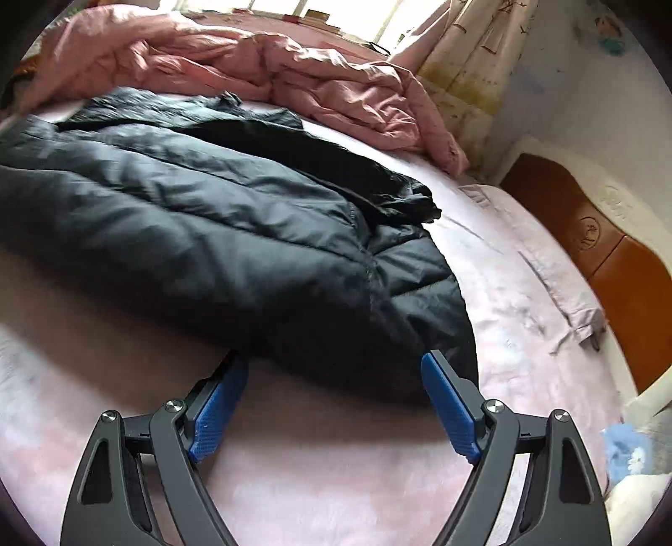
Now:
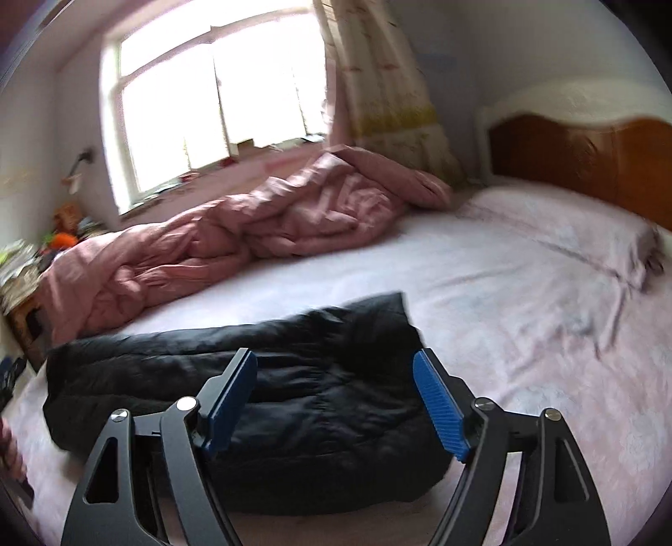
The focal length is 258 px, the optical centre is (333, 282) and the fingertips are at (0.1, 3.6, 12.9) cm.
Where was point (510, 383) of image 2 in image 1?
[490, 313]
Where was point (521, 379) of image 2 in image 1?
[498, 316]
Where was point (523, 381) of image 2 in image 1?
[499, 319]
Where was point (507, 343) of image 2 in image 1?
[487, 286]
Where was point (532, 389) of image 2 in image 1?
[505, 329]
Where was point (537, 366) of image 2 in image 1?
[508, 318]
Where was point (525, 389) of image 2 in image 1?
[500, 325]
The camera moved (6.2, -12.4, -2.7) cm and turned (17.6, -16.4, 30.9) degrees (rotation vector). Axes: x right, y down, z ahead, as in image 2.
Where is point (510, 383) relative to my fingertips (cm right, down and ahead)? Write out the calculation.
In image 1: (490, 313)
Lens distortion: too large to triangulate
Estimated depth ≈ 21.7 cm
Right of the camera ≈ 19.3 cm
Down from the camera ≈ 11.0 cm
Offset = (right, down, depth) − fingertips = (19.3, 11.0, 21.7) − (0.1, 3.6, 12.9) = (19.2, 7.4, 8.8) cm
If I closed now, would that point be between the fingertips? no
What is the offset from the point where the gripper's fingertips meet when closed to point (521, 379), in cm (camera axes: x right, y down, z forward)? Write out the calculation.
In image 1: (498, 316)
Lens distortion: too large to triangulate
Estimated depth ≈ 21.5 cm
Right of the camera ≈ 20.8 cm
Down from the camera ≈ 10.6 cm
Offset = (right, down, depth) − fingertips = (20.8, 10.6, 21.5) − (0.1, 3.6, 12.9) = (20.7, 7.0, 8.6) cm
If I closed now, would that point be between the fingertips? no
